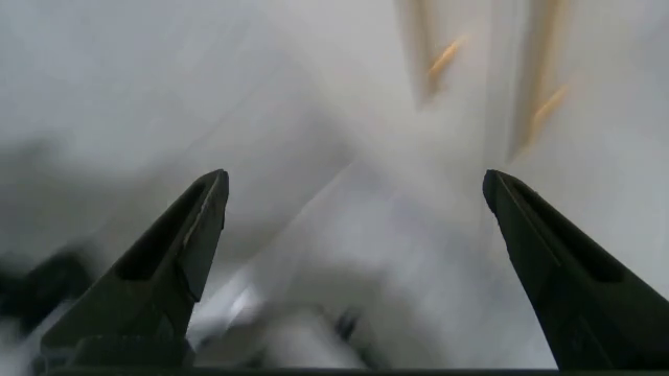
Tell which is farther away: the spot at x=371, y=336 or the spot at x=157, y=131. Answer: the spot at x=371, y=336
Which object lies further away from the lens, the spot at x=323, y=358 or the spot at x=256, y=252? Answer: the spot at x=256, y=252
Is the spot at x=294, y=261 less than 400mm from the camera? Answer: nope
How far apart, point to point, are the spot at x=323, y=358 and the spot at x=329, y=166? Answer: about 422mm
